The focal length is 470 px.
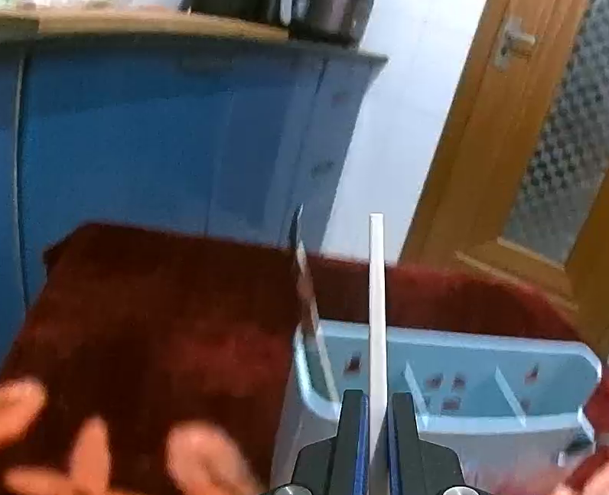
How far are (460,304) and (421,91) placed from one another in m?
1.160

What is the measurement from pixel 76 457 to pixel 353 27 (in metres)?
1.396

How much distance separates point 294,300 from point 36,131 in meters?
0.413

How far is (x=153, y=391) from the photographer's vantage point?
30.3 cm

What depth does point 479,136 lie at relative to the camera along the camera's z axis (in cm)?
144.0

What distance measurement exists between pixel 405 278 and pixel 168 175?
506mm

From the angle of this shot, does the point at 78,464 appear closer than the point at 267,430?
Yes

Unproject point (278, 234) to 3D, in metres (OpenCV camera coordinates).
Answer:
(-0.079, -0.038, 1.399)

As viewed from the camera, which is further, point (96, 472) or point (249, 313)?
point (249, 313)

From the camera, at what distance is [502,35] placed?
1297 millimetres

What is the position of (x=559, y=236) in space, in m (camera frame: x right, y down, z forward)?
(0.851, -0.047, 1.425)

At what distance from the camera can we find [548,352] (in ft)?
0.856

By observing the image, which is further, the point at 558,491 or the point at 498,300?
the point at 498,300

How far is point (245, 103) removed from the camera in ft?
3.148

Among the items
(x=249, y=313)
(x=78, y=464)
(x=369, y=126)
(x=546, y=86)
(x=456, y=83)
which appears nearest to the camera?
(x=78, y=464)

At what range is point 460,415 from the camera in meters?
0.277

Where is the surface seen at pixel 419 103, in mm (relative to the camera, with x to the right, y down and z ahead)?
(370, -485, 1495)

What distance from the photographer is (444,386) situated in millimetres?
263

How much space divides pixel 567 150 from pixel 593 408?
1.213m

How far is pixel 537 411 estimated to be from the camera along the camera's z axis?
284mm

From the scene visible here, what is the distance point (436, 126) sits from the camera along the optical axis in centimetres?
149.5

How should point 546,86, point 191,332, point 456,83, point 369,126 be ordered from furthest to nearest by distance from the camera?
point 369,126
point 456,83
point 546,86
point 191,332

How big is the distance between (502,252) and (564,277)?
23.9 cm
